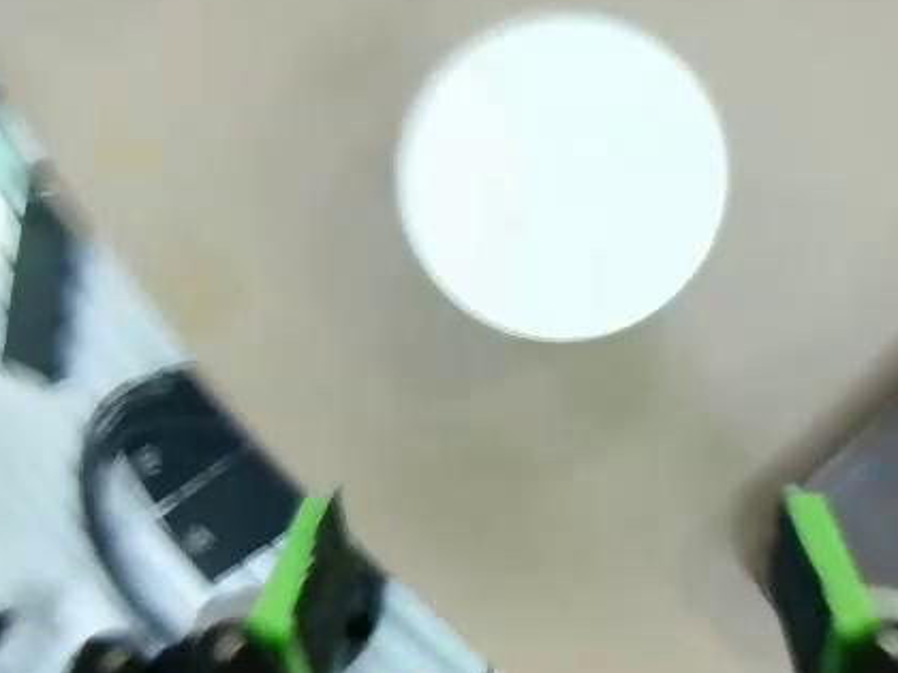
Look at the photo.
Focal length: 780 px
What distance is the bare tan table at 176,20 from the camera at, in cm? 31.6 cm.
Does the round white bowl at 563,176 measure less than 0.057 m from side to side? No.
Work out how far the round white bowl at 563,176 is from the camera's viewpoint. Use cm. 26.8 cm.
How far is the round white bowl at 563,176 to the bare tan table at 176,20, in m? 0.203 m.
